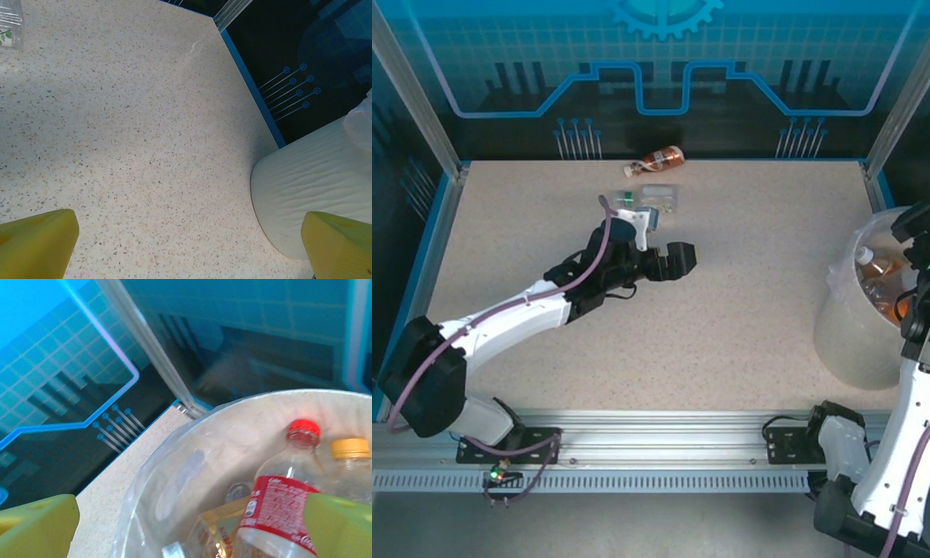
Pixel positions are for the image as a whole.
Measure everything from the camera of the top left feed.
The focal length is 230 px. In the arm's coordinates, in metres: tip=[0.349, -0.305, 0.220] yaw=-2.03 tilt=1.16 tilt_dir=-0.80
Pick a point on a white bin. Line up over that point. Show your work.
White bin: at (314, 186)
Where the gripper would land: (68, 257)
Offset right in the picture ≈ 0.300 m
Offset up in the picture ≈ 0.107 m
Picture right, in the arm's axes = (cos(yaw), sin(yaw)) = (cos(-2.03), sin(-2.03)) = (-0.443, -0.896)
Picture up, in the arm's axes = (-sin(yaw), cos(yaw)) = (0.896, -0.443)
Move = offset right × picture right + offset up × picture up = 0.300 × (-0.443, -0.896) + 0.107 × (0.896, -0.443) = (-0.037, -0.316) m
Goal = tip + move = (0.349, -0.305) + (-0.037, -0.316) = (0.312, -0.621) m
Distance to move = √((-0.037)² + (-0.316)²) = 0.318 m
Lined up already (within 0.02 m)? 0.318 ≥ 0.02, so no
